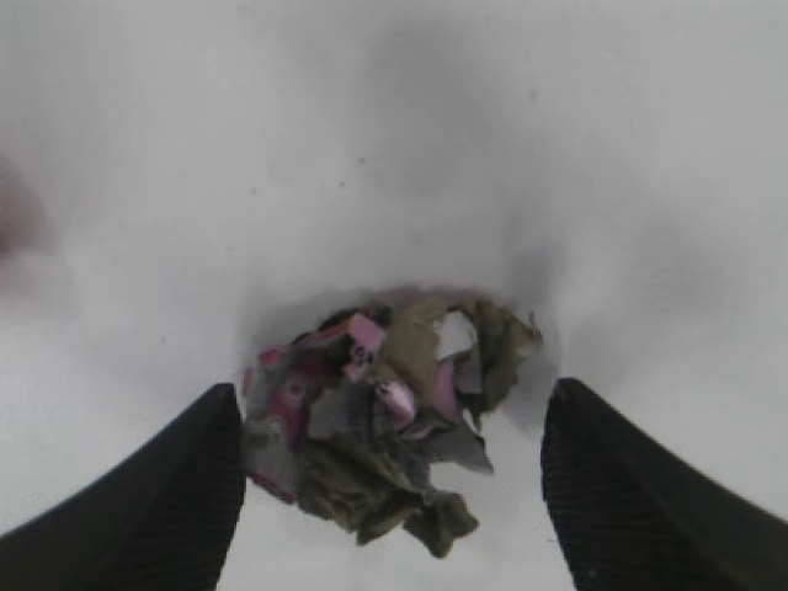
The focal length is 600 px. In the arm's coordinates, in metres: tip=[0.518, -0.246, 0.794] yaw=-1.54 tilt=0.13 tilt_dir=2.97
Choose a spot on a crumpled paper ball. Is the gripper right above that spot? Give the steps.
Crumpled paper ball: pixel (382, 419)
Spot straight below the gripper: (390, 399)
Gap right in the picture ~ -0.002 m
Gap up in the picture ~ 0.008 m (measured parallel to the ground, though from here the point appears below the landing spot)
Picture right, in the arm's axes = (cos(yaw), sin(yaw)) = (cos(-1.54), sin(-1.54)) = (0.031, -1.000)
Picture up, in the arm's axes = (-sin(yaw), cos(yaw)) = (1.000, 0.031)
Move = gap right * picture right + gap up * picture up = -0.002 * (0.031, -1.000) + 0.008 * (1.000, 0.031) = (0.008, 0.002) m
New position = tip + move = (0.518, -0.246) + (0.008, 0.002) = (0.526, -0.244) m
Distance to move = sqrt(0.008**2 + 0.002**2) = 0.008 m
Lined up (within 0.02 m)? 0.008 < 0.02, so yes
